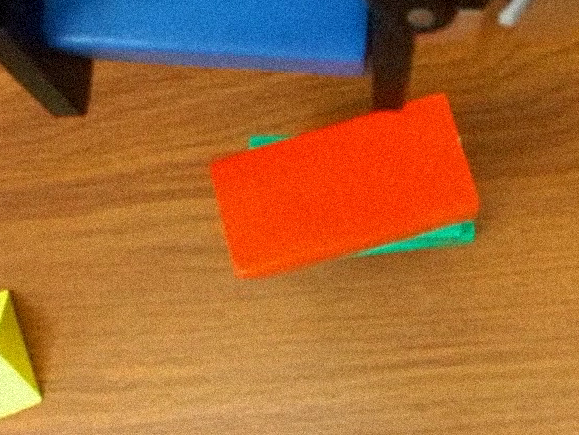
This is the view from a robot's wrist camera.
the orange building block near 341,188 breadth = 3.1 cm.
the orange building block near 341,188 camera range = 18.3 cm.
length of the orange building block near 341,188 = 6.0 cm.
